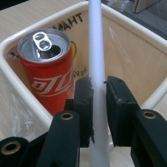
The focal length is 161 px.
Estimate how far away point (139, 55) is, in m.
0.218
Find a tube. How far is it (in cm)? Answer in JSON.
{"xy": [95, 41], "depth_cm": 12.7}
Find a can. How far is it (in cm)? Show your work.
Position in the image: (46, 72)
Endpoints: (28, 79), (72, 60)
Span in pixels = √((72 − 28)² + (79 − 60)²) = 48 px
True span ≈ 5.1 cm
Depth = focal length × true span ÷ span in pixels = 161 × 5.1 ÷ 48 = 17.1 cm
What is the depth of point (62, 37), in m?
0.177
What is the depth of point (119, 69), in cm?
25.9
